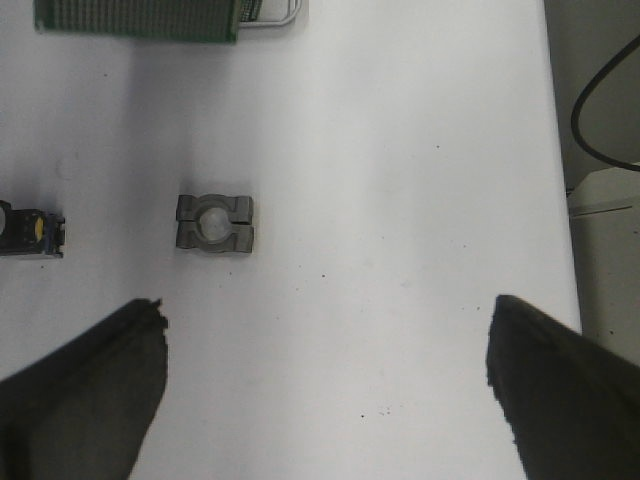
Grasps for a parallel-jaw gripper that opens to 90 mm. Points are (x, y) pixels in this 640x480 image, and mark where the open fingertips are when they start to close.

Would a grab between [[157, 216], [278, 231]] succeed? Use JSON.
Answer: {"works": true}

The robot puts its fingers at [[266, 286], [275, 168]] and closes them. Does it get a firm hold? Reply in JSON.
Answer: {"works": false, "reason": "misses"}

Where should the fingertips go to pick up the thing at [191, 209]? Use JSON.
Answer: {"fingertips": [[212, 268], [222, 181]]}

